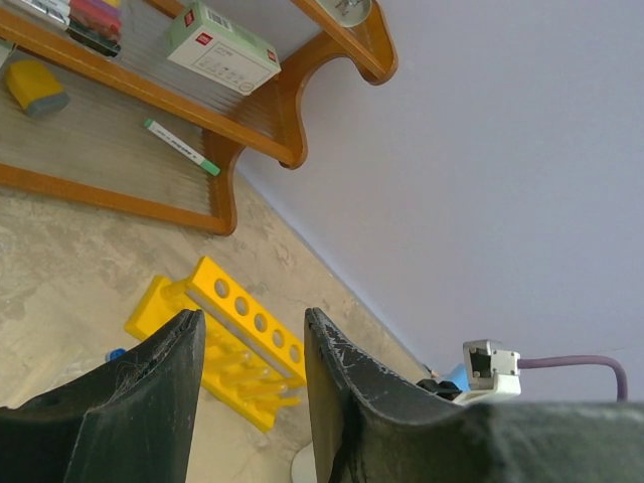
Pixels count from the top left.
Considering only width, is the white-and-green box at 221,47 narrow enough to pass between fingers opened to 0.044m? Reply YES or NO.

NO

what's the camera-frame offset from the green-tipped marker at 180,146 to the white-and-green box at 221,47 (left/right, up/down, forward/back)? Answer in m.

0.074m right, then 0.060m up, then 0.157m back

